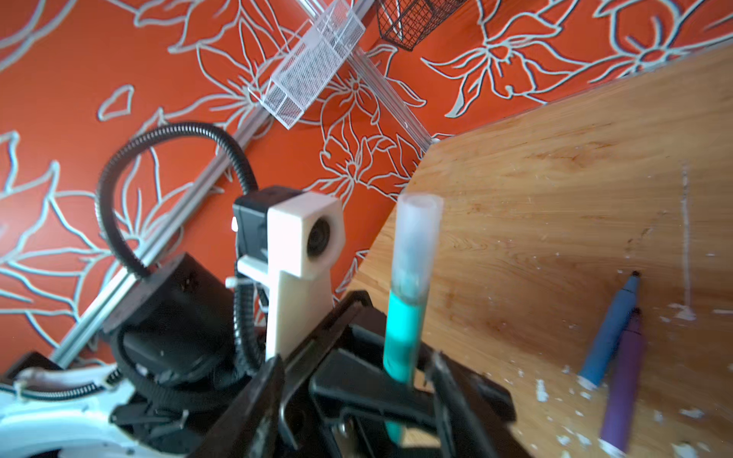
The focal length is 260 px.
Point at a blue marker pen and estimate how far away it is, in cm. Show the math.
Position in the image: (624, 299)
Edge pixels: (585, 387), (638, 272)
Apparent size = sqrt((638 - 585)**2 + (387 - 272)**2) = 127 px
Physical size ~ 12.2 cm
Distance = focal length * physical size / apparent size = 260 * 12.2 / 127 = 25.0 cm
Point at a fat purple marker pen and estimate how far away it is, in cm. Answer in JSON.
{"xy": [622, 396], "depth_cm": 21.9}
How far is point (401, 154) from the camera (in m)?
0.829
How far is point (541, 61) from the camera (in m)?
0.497
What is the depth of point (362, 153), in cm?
76.5
